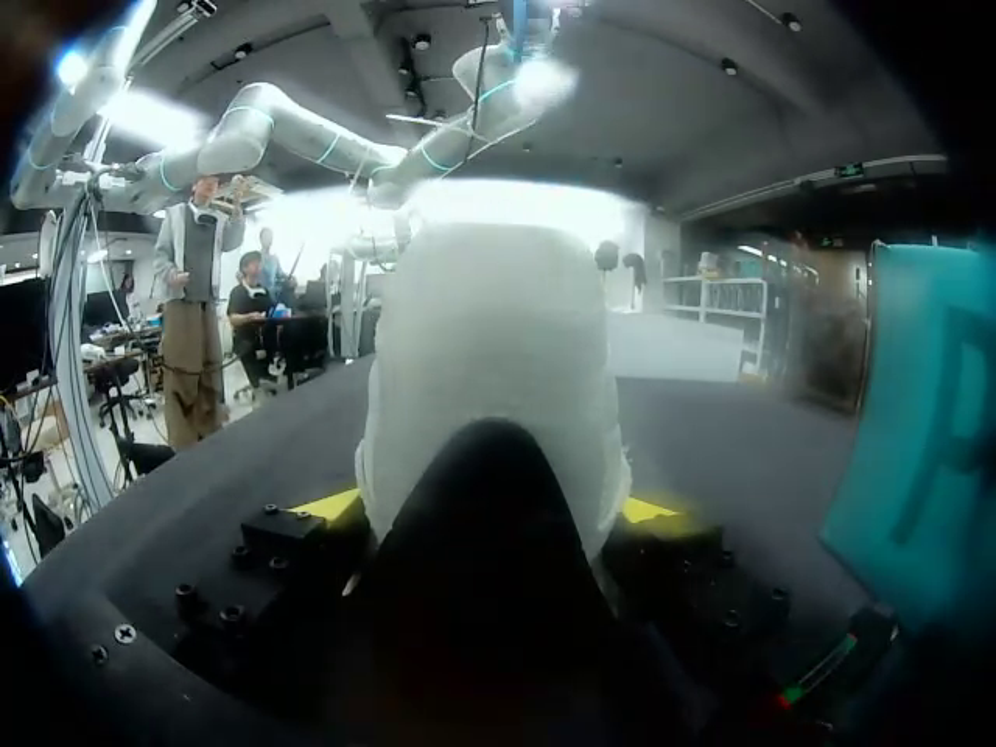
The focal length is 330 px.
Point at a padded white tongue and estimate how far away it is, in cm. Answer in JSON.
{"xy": [492, 322], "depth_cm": 7.4}
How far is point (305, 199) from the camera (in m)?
3.91
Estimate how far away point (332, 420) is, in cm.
25.1
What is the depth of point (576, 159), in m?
4.22
